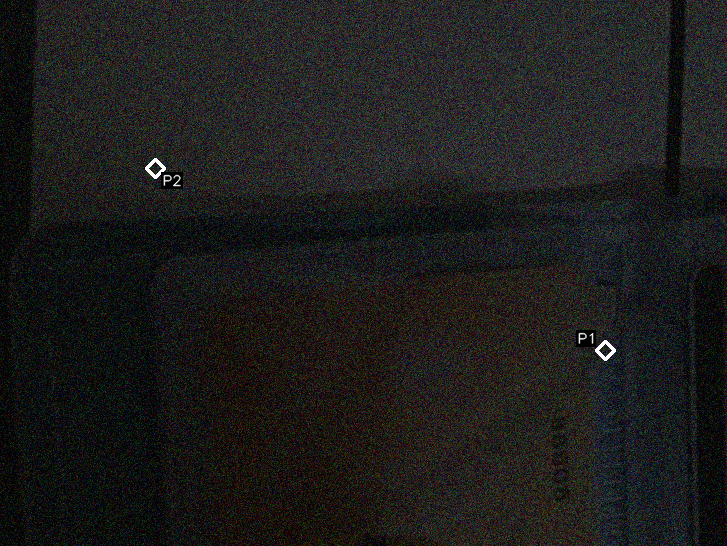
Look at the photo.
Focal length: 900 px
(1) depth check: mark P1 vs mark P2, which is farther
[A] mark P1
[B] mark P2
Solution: A
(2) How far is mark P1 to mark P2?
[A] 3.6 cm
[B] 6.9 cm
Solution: B
